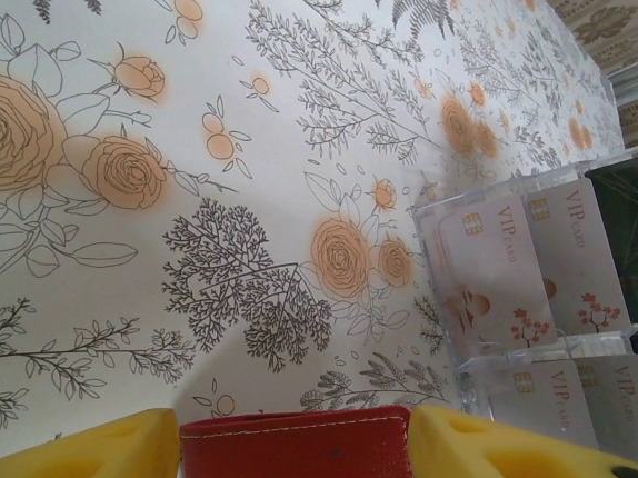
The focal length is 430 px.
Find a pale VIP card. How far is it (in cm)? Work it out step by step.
Pixel: (587, 302)
Endpoints: (555, 187), (595, 332)
Size in pixels = sqrt((595 - 555)**2 + (332 - 187)**2) = 150 px
Real size ~ 8.4 cm
Distance = focal length * real size / size in pixels = 430 * 8.4 / 150 = 24.1 cm
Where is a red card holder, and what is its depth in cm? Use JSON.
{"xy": [320, 471], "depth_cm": 12.0}
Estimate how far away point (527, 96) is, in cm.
41.9
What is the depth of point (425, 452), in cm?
8.5
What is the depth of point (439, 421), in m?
0.081
